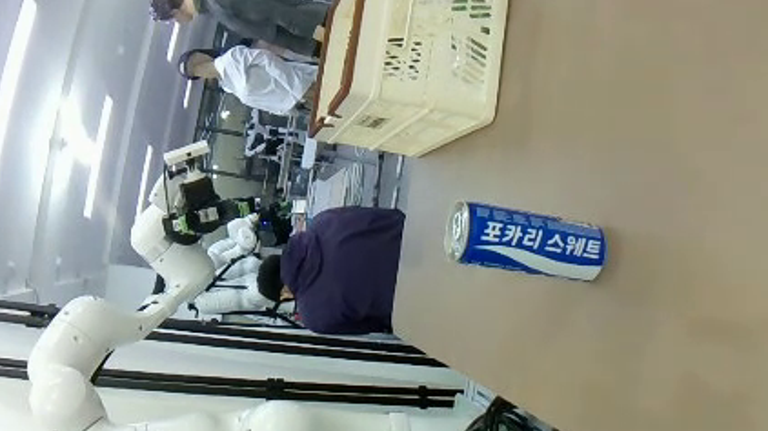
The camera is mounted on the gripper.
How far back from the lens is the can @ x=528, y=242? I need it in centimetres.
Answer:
53.8
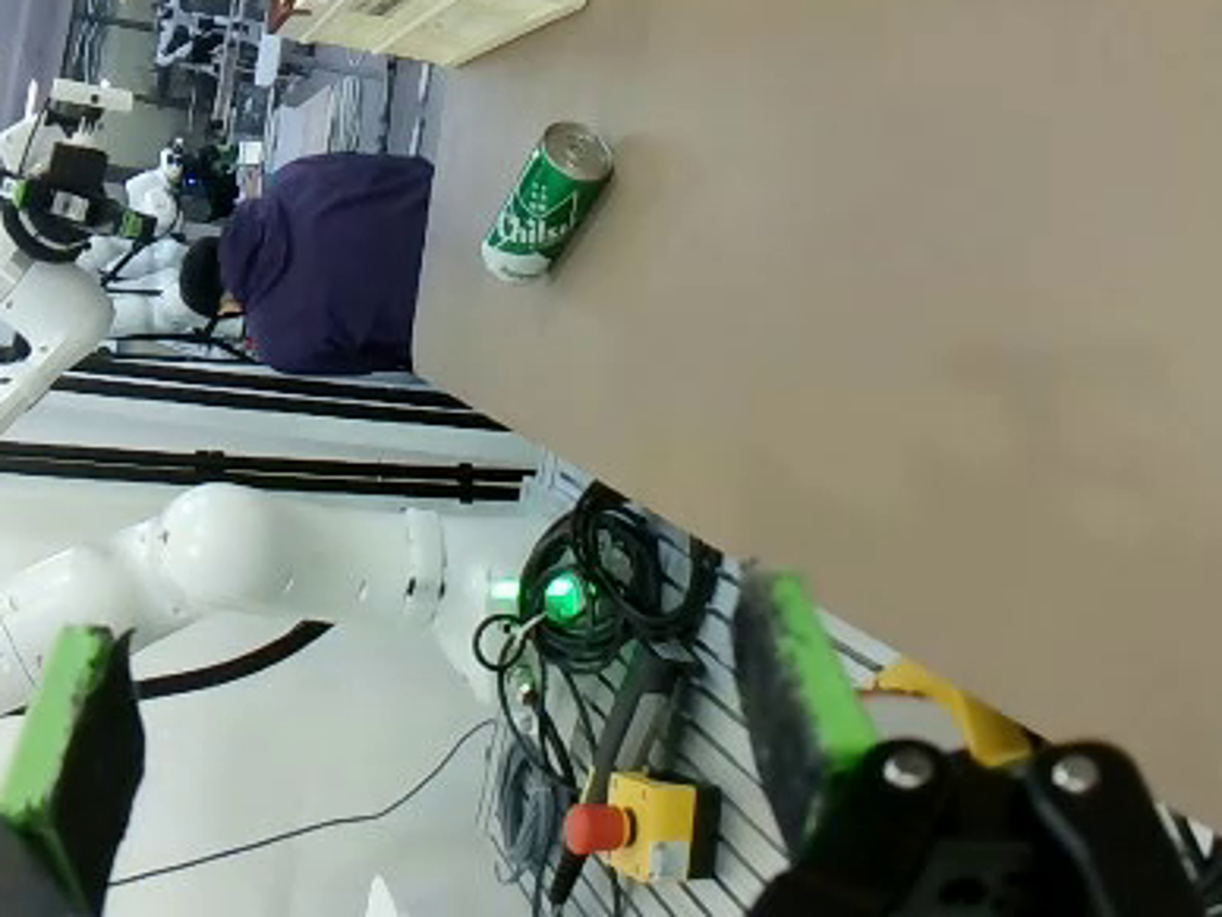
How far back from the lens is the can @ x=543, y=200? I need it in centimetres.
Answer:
78.6
